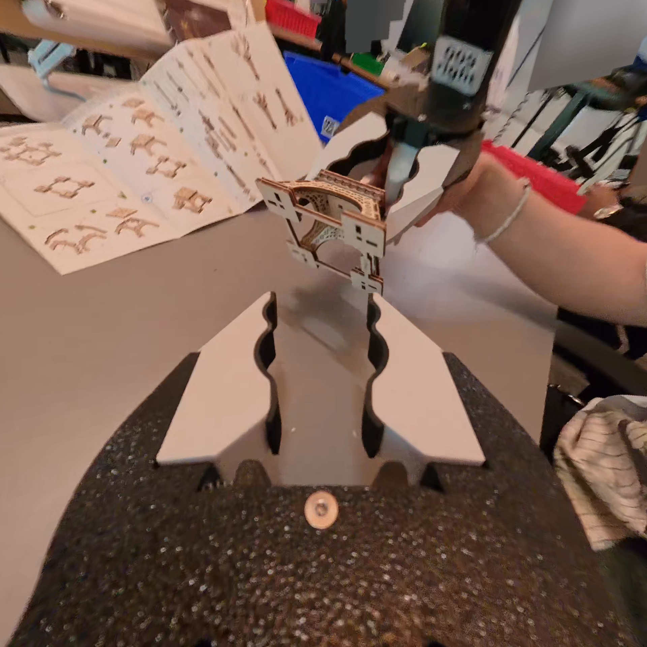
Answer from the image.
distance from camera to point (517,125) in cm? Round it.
332cm
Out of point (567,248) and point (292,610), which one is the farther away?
Point (567,248)
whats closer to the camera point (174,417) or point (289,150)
Point (174,417)
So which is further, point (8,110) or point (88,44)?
Point (8,110)
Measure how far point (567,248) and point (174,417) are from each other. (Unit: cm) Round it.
39cm
